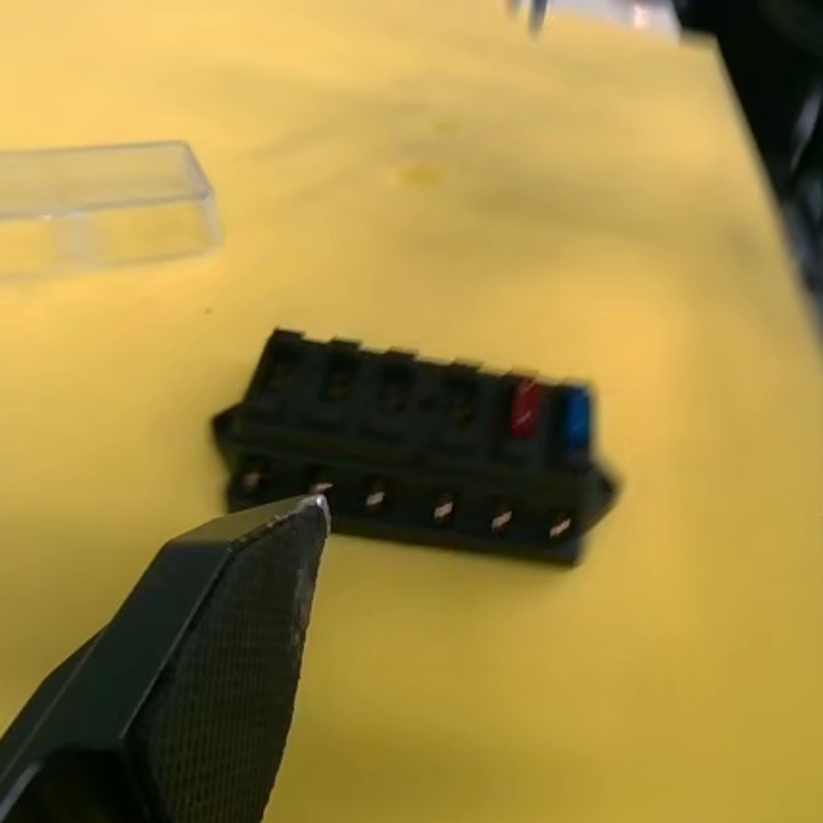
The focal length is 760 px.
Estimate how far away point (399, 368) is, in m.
0.185
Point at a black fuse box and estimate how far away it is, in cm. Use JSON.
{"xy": [462, 456], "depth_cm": 17.3}
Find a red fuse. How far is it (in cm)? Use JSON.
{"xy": [525, 399], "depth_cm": 18.4}
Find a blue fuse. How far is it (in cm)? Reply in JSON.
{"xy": [577, 408], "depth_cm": 18.6}
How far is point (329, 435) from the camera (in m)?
0.169
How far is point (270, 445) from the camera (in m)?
0.170
